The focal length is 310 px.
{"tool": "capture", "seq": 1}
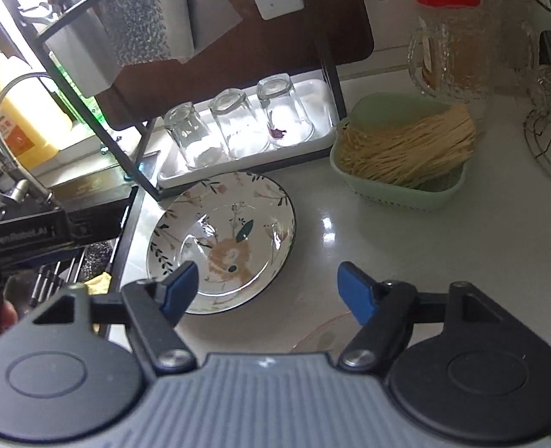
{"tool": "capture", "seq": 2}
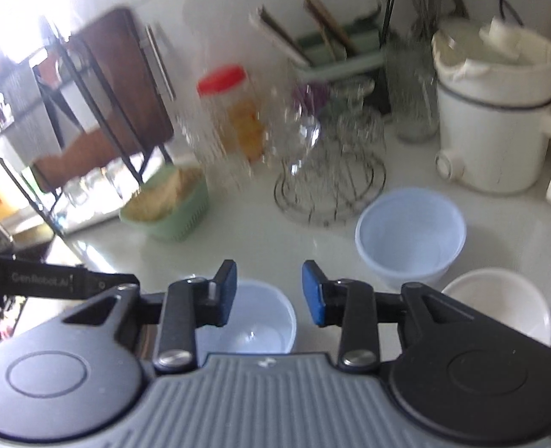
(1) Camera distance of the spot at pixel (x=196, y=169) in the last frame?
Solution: About 0.468 m.
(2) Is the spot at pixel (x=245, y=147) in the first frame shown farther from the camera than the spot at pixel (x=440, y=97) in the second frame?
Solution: Yes.
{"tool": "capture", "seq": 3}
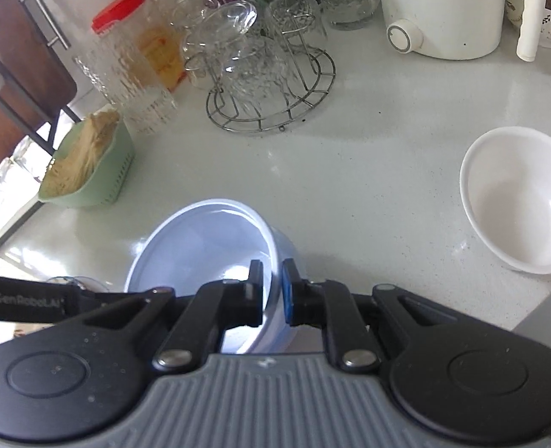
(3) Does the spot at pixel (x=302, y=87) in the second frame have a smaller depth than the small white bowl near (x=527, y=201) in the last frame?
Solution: No.
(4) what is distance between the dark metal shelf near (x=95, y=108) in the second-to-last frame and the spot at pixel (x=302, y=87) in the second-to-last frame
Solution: About 0.337 m.
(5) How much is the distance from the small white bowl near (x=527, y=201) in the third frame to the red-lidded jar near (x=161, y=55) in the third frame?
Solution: About 0.498 m.
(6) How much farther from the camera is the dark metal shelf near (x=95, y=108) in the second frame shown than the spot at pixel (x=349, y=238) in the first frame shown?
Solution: 0.100 m.
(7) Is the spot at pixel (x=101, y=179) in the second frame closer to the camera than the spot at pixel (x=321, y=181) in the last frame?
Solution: No.
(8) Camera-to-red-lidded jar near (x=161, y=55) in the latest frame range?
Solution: About 0.399 m.
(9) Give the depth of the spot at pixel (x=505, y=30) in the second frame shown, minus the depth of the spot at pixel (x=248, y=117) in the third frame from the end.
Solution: -0.174 m.
